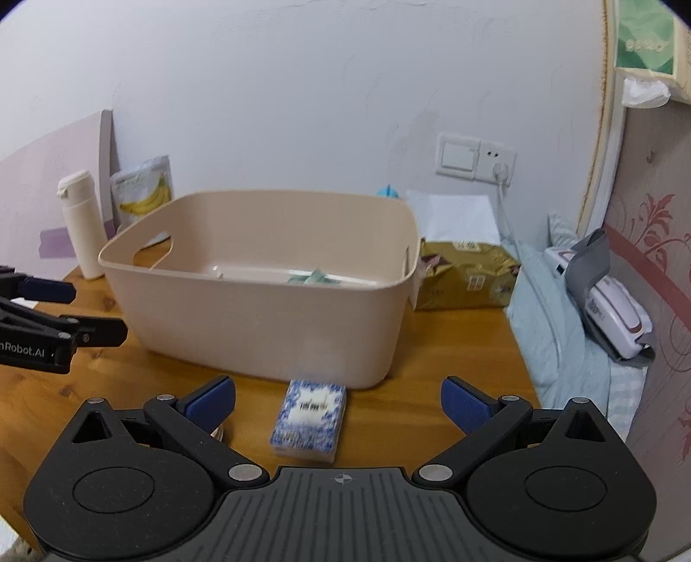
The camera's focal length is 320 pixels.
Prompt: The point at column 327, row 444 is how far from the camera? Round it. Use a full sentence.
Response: The distance from the camera to the point at column 327, row 444 is 22 cm.

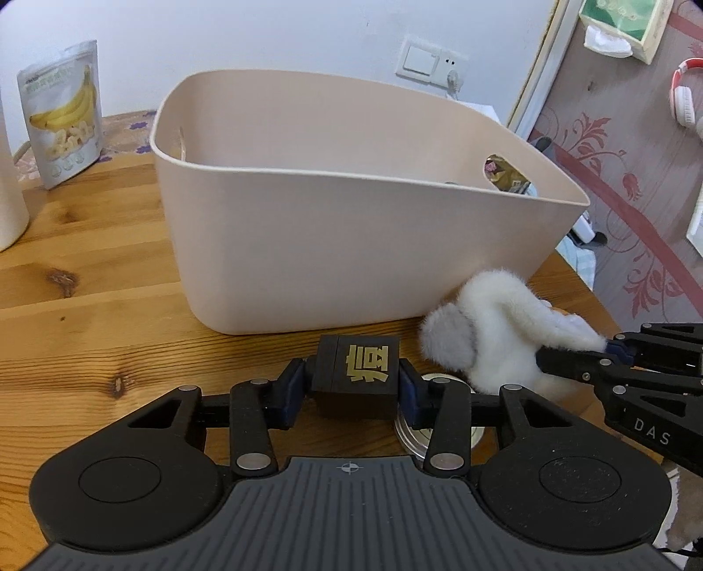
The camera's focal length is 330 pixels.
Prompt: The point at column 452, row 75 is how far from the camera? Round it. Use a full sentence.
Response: The distance from the camera to the point at column 452, row 75 is 58 cm.

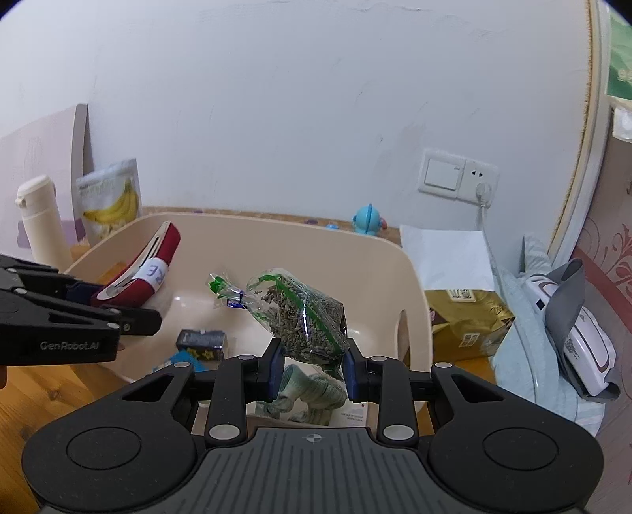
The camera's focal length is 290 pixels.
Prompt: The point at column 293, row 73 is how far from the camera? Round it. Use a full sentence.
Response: The distance from the camera to the point at column 293, row 73 is 45 cm.

